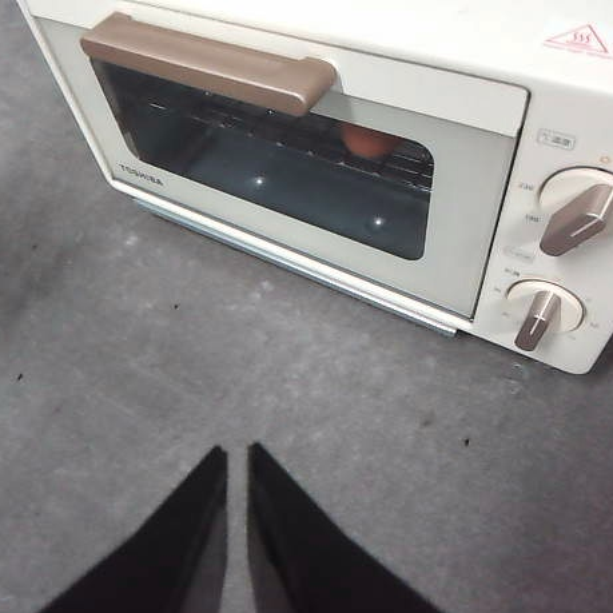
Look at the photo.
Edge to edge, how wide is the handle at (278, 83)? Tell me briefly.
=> The span of the handle at (278, 83) from edge to edge is 2.4 cm.
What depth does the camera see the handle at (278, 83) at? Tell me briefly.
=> Seen from the camera, the handle at (278, 83) lies at a depth of 26.4 cm.
